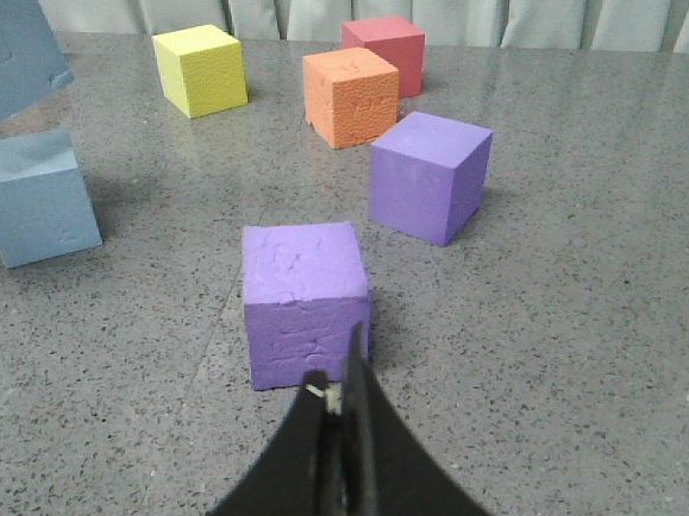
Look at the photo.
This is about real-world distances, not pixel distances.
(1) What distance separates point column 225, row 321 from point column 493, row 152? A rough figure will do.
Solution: 277 millimetres
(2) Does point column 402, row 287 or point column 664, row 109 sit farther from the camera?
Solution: point column 664, row 109
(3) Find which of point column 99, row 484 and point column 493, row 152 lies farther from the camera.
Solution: point column 493, row 152
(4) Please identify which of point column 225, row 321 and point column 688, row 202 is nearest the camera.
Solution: point column 225, row 321
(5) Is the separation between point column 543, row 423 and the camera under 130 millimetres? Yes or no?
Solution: no
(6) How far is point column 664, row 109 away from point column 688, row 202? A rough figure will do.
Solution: 165 millimetres
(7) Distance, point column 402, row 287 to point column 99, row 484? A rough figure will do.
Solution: 193 millimetres
